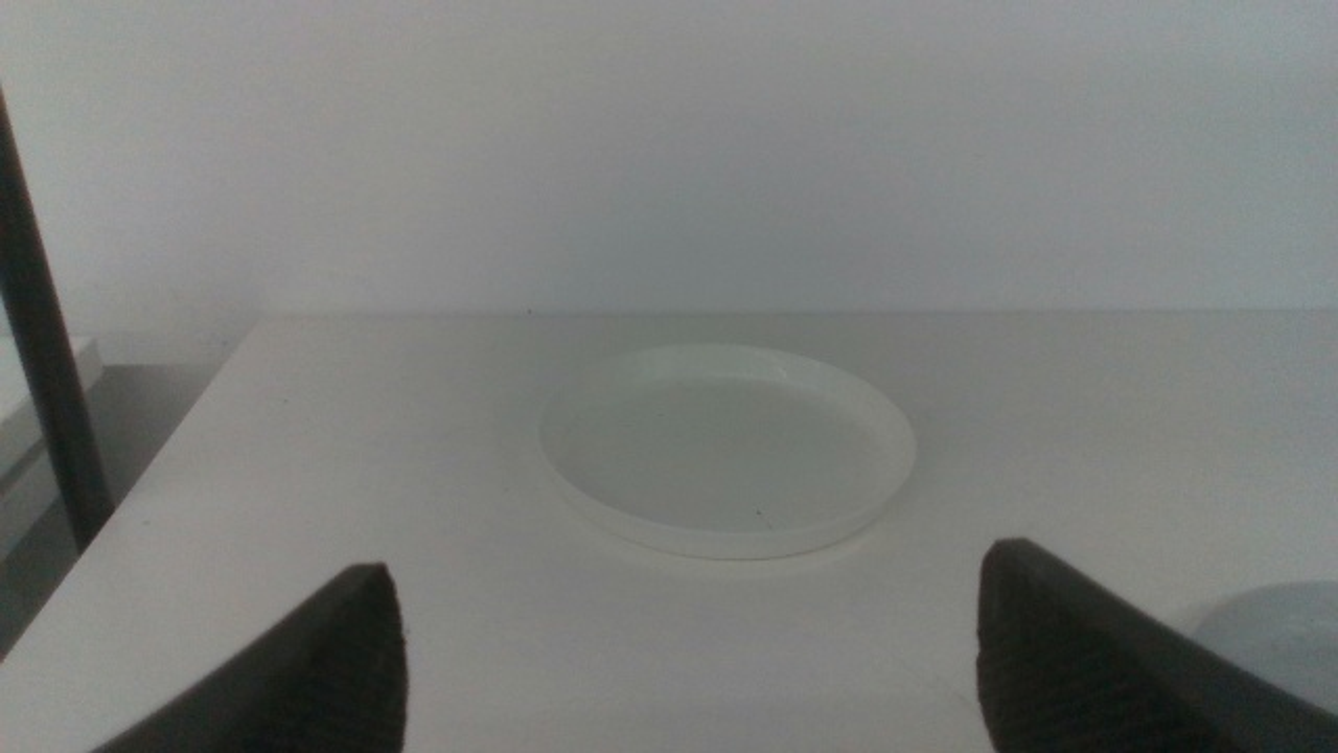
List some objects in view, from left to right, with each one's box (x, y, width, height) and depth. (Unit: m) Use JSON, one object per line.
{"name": "black pole", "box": [0, 90, 113, 462], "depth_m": 0.382}
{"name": "white round tray", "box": [539, 345, 377, 213], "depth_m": 0.481}
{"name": "white round tray", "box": [1194, 581, 144, 132], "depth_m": 0.358}

